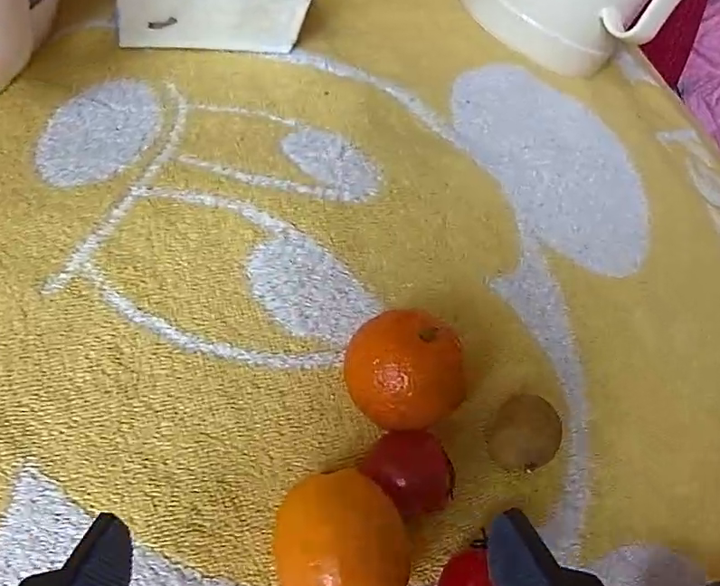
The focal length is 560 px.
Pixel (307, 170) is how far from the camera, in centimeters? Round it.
Depth: 23 cm.
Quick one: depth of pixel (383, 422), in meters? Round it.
Depth: 0.17 m.
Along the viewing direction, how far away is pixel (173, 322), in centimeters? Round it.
I'd say 18 cm.
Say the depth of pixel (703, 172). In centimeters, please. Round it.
It's about 38 cm away.
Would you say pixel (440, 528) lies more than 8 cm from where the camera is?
yes
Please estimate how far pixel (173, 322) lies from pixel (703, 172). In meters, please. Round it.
Looks like 0.41 m.
